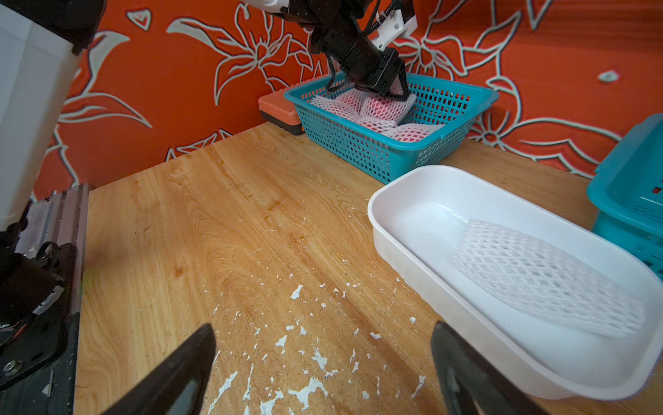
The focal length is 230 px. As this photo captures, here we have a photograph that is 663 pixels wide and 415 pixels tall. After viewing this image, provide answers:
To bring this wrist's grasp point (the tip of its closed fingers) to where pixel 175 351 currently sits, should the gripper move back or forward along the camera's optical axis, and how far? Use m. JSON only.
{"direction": "back", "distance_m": 0.018}

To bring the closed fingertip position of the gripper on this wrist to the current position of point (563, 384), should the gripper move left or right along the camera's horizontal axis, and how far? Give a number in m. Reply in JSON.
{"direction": "right", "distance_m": 0.161}

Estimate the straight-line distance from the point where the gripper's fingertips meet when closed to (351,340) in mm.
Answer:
177

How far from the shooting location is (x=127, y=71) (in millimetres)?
506

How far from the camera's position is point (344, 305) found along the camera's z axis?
0.901ft

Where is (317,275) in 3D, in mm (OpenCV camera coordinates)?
(-10, 90, 308)

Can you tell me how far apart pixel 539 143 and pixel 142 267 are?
728mm

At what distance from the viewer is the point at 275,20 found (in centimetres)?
64.0

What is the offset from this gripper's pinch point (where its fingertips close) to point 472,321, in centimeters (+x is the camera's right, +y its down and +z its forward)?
(12.7, 4.5, 10.4)

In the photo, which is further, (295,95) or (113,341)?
(295,95)

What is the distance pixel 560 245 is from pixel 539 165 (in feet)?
0.804

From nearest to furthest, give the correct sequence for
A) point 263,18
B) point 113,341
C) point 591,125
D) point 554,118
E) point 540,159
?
point 113,341
point 591,125
point 554,118
point 540,159
point 263,18

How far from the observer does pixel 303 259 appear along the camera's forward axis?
32.8 centimetres

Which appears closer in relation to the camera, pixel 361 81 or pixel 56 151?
pixel 361 81

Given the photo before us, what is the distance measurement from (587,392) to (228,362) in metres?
0.291

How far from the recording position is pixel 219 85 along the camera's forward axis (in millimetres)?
627

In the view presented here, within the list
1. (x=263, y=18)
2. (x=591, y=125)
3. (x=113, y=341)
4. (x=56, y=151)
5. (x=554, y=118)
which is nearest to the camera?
(x=113, y=341)

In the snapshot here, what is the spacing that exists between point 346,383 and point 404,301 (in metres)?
0.104

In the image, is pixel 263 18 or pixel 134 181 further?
pixel 263 18

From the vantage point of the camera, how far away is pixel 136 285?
32.0 cm

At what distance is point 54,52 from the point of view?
220 millimetres

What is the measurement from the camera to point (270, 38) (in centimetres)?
65.2

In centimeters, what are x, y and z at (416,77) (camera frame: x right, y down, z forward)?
(20.7, -26.1, 52.2)

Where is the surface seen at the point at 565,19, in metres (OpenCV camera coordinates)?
(0.380, -0.267, 0.364)

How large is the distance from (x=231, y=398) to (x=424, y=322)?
0.207 m

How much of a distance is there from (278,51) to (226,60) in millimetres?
158

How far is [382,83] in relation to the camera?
16.74 inches
